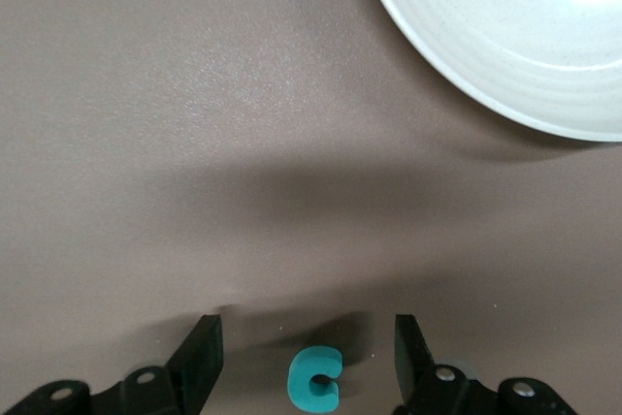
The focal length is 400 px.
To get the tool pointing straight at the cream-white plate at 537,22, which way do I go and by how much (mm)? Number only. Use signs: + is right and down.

91, -125

